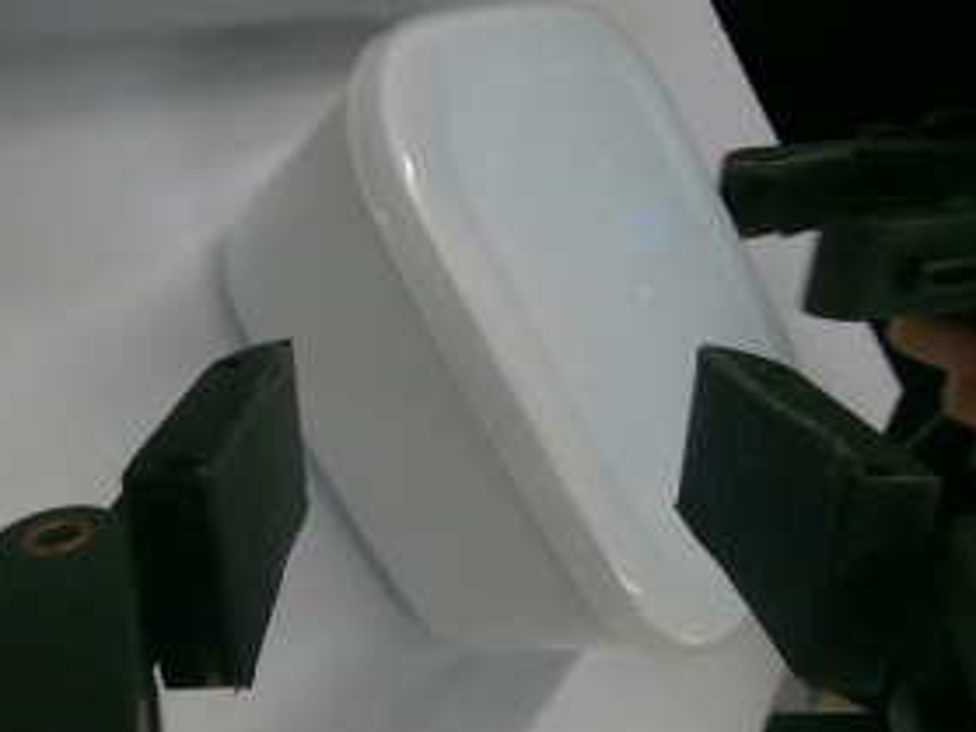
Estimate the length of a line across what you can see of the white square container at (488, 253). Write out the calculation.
Physical size: about 12.0 cm
Edge pixels: (372, 45), (676, 653)
Size in the image = sqrt((676 - 372)^2 + (653 - 45)^2) = 680 px
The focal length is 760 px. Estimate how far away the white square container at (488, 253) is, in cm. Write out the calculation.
Distance = focal length * physical size / size in the image = 760 * 12.0 / 680 = 13.4 cm
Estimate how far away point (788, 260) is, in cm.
40.1
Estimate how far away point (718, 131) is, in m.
0.401
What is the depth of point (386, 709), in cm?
16.2
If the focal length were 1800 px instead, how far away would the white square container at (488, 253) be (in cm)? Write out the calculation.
Distance = focal length * physical size / size in the image = 1800 * 12.0 / 680 = 31.8 cm
